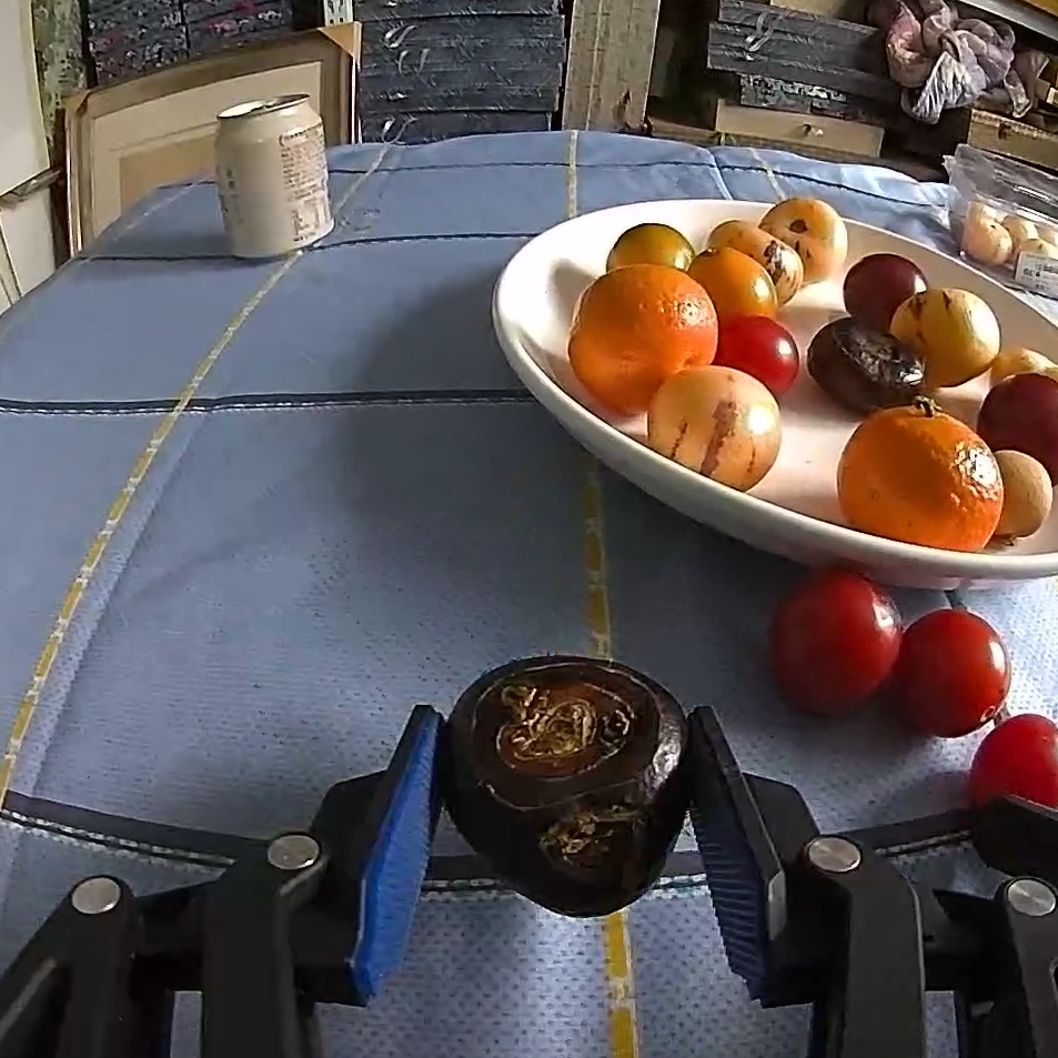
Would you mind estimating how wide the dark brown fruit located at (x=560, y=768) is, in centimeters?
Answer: 4.1 centimeters
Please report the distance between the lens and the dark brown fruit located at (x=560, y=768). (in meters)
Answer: 0.104 meters
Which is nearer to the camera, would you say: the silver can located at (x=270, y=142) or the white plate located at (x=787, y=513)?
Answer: the white plate
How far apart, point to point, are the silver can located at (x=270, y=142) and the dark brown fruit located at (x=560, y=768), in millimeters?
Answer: 344 millimeters
